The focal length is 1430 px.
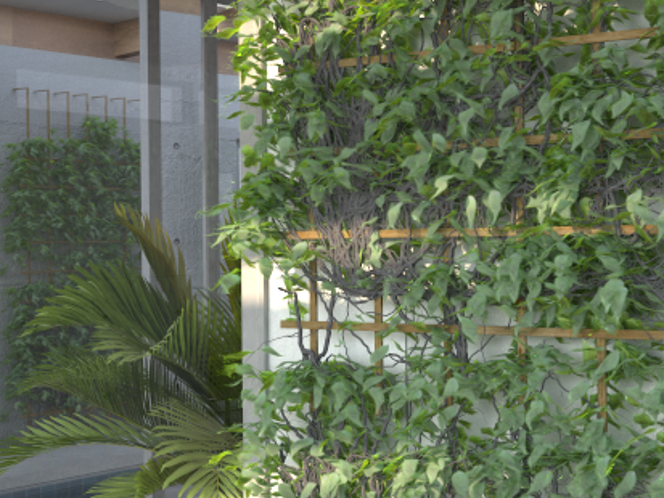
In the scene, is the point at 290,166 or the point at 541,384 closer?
the point at 541,384

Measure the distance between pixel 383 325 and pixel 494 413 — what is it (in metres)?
0.39

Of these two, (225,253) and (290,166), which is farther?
(225,253)

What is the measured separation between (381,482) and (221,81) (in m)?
1.23

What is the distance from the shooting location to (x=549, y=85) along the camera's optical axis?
315cm

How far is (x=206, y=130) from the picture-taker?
4.00m

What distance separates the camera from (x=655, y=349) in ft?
9.87

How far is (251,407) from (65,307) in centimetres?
81

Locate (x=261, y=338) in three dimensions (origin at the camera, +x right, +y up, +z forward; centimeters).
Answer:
(-19, -24, 384)

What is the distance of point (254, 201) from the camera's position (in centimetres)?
361

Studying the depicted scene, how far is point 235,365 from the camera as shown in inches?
145

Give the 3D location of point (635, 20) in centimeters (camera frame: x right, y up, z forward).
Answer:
(69, 52, 318)

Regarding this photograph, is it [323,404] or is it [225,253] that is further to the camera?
[225,253]

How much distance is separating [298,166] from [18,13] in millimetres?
1443

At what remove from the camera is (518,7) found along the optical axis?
320 centimetres

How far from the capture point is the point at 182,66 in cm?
405

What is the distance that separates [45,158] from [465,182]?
5.33 ft

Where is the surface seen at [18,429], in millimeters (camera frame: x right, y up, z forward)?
(-968, -559, 4488)

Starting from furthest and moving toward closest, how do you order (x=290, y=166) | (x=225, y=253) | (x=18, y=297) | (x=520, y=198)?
(x=18, y=297), (x=225, y=253), (x=290, y=166), (x=520, y=198)

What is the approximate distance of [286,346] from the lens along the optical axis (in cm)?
381

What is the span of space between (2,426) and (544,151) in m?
2.17

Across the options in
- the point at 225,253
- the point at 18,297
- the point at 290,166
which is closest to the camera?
the point at 290,166

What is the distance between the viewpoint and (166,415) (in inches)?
162
